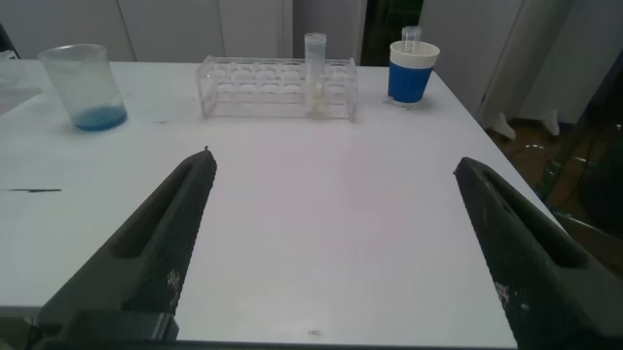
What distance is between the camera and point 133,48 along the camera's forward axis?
4.492ft

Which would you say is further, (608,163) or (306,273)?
(608,163)

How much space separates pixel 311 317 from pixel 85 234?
24.0 centimetres

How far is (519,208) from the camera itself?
9.2cm

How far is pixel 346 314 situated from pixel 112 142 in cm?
39.3

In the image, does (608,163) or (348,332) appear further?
(608,163)

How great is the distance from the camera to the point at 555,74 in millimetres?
1694

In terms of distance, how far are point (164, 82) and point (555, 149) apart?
75.66 inches

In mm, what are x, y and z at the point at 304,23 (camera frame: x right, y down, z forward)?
(-19, -618, 1258)

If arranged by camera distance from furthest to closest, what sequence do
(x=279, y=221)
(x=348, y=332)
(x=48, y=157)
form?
(x=48, y=157) > (x=279, y=221) > (x=348, y=332)

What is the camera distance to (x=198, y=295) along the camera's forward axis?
0.27 metres

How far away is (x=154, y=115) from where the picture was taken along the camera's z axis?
1.652ft

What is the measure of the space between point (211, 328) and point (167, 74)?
548 mm

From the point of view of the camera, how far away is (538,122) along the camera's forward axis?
6.118 ft

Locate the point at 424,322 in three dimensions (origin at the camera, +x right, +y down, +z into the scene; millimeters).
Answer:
(93, 115, 251)

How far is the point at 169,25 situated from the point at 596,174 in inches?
73.94

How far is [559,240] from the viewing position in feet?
0.27

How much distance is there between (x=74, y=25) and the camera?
1265 mm

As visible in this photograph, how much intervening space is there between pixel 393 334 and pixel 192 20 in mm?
1428

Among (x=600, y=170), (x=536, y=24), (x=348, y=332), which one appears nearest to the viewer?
(x=348, y=332)

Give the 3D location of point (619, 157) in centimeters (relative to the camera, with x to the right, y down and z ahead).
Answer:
(121.7, -8.0, 122.6)

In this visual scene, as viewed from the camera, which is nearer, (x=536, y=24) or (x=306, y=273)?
(x=306, y=273)

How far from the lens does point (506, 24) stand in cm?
136.3
